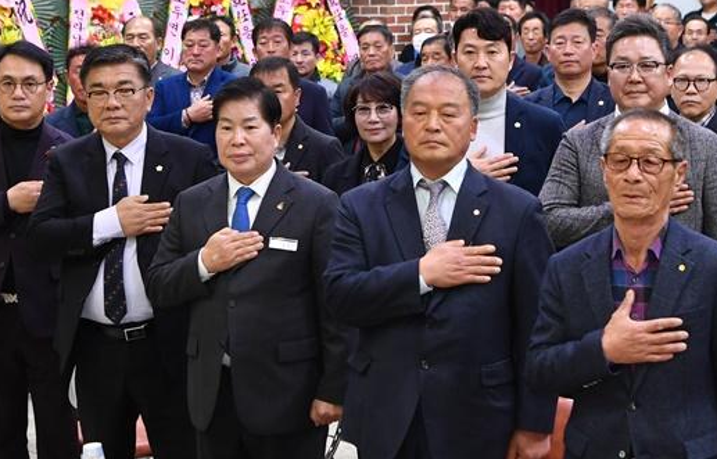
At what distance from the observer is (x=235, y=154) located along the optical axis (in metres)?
4.38

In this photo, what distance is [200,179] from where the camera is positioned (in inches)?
197

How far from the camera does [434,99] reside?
3927mm

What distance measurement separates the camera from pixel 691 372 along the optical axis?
3475 millimetres

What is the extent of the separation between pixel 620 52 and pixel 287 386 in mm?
1839

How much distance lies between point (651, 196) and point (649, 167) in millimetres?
64

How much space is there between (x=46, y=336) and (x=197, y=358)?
93 centimetres

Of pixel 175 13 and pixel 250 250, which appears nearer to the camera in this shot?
pixel 250 250

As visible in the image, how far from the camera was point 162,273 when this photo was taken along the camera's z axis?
4.45 metres

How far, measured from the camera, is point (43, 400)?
17.3 ft

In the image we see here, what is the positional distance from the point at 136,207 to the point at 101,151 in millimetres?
322

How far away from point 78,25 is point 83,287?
637cm

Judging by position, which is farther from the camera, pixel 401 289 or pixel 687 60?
pixel 687 60

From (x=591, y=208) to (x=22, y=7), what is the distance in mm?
6702

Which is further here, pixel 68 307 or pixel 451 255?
pixel 68 307

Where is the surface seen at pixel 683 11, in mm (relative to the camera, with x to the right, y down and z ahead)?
(2984, -2003, 14596)

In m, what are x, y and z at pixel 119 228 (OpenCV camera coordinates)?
(-0.72, 0.00, 4.76)

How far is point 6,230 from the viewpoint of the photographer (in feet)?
17.5

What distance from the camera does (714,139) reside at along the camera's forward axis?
4.77 metres

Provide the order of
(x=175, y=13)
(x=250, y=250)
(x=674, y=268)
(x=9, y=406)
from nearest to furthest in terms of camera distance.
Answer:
1. (x=674, y=268)
2. (x=250, y=250)
3. (x=9, y=406)
4. (x=175, y=13)

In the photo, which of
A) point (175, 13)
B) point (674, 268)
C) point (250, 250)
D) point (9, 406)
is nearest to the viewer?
point (674, 268)

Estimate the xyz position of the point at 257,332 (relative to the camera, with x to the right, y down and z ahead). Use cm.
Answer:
(-28, 28, 431)

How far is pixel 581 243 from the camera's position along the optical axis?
3.67 meters
